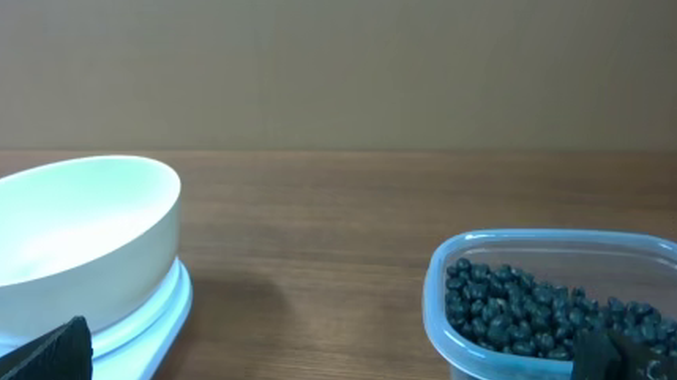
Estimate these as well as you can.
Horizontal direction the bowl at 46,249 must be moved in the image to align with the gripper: right.
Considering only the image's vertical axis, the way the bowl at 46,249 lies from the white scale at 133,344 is up.
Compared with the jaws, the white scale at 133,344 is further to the left in the image.
